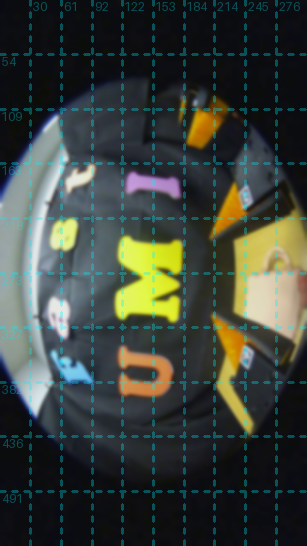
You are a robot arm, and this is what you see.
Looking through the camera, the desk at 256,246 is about 16.8 in away.
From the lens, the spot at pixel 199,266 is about 21.4 in away.
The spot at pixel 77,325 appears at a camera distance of 20.1 in.
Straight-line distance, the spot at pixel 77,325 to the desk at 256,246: 38.4 in.
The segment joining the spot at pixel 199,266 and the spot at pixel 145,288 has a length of 10.7 in.
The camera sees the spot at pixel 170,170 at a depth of 23.2 in.
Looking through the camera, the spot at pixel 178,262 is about 21.4 in away.
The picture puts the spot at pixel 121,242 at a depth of 21.5 in.
